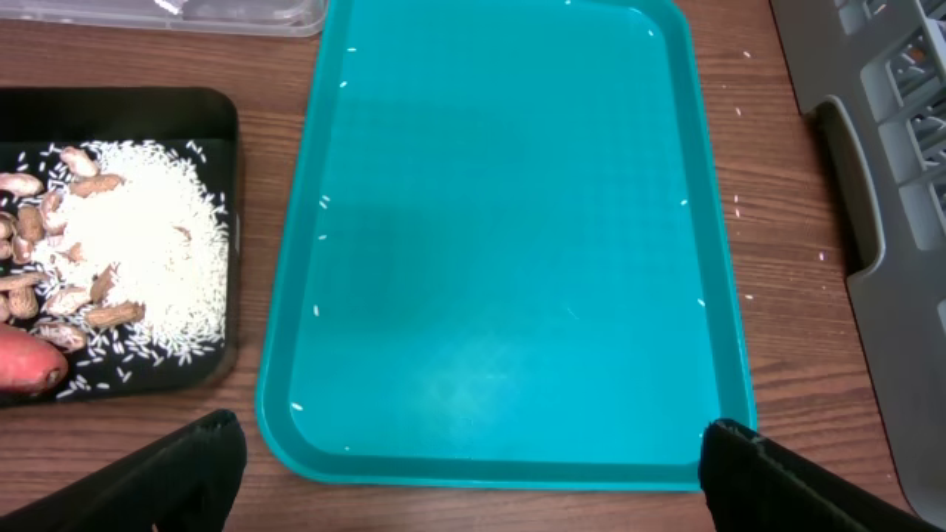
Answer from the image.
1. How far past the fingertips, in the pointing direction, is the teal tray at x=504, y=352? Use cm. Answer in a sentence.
The gripper's remaining advance to be level with the teal tray at x=504, y=352 is 18.0 cm.
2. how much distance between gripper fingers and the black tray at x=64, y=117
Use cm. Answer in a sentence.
The Euclidean distance from the gripper fingertips to the black tray at x=64, y=117 is 35.2 cm.
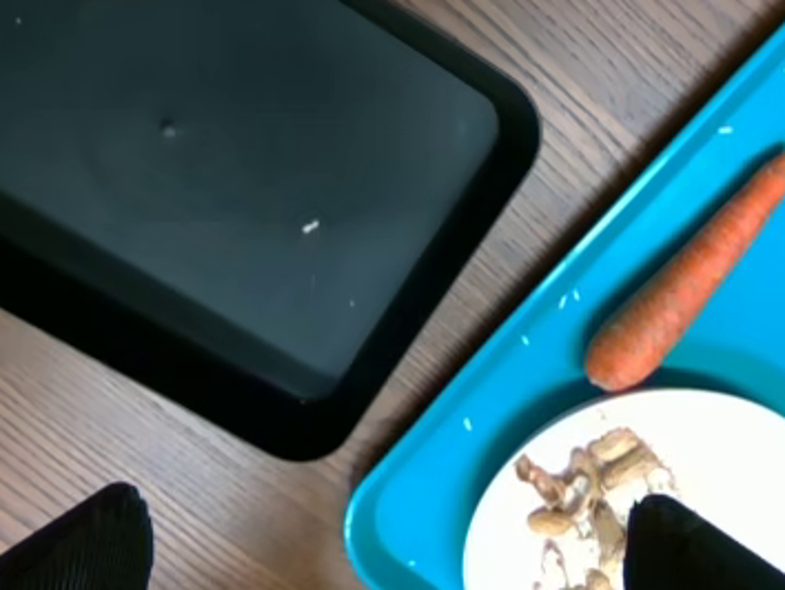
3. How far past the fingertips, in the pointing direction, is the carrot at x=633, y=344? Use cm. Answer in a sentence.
The gripper's remaining advance to be level with the carrot is 19.3 cm.
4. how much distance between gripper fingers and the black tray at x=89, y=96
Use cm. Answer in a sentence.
The Euclidean distance from the gripper fingertips to the black tray is 27.1 cm.
